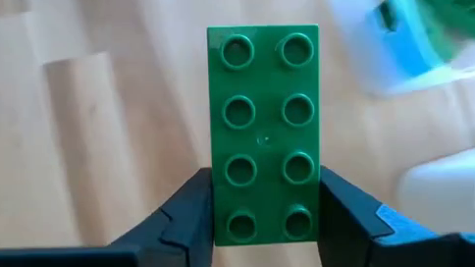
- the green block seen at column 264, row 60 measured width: 3.0 cm
